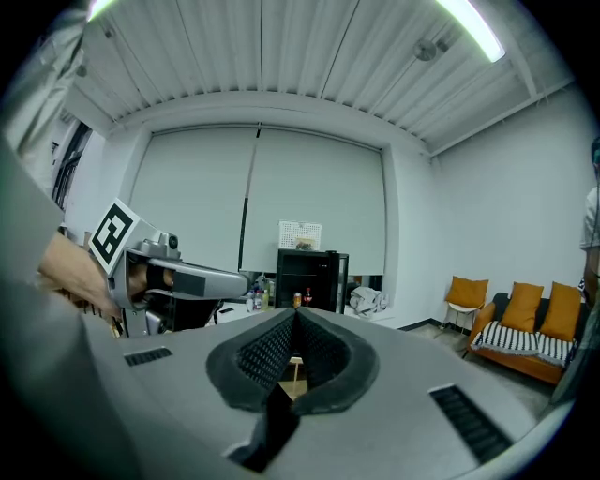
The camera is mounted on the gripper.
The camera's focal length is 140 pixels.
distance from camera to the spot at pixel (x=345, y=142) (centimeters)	172
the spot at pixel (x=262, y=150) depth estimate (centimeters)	155
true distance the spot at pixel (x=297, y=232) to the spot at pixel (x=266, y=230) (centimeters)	54
